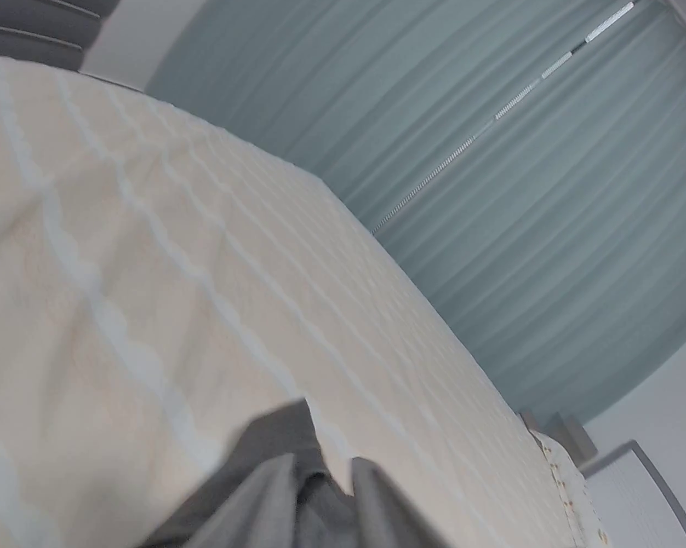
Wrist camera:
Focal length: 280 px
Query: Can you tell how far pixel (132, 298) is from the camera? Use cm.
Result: 12.4 cm.
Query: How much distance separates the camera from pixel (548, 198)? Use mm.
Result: 1150 mm.
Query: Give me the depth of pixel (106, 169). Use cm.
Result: 17.2 cm.
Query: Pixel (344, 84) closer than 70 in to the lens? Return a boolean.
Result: True
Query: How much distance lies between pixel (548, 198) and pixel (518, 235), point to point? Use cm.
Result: 22.8 cm.
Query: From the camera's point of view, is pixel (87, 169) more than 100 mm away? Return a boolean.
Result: True
